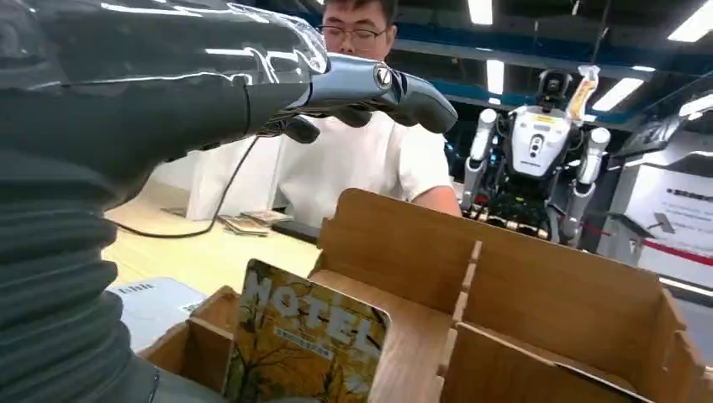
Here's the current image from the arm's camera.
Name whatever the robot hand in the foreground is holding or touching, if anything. Nothing that can be seen
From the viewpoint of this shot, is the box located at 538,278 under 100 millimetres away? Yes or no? No.
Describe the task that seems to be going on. A robot hand seems to be sorting printed cards into a divided cardboard box.
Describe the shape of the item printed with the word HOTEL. It is flat and rectangular with rounded corners.
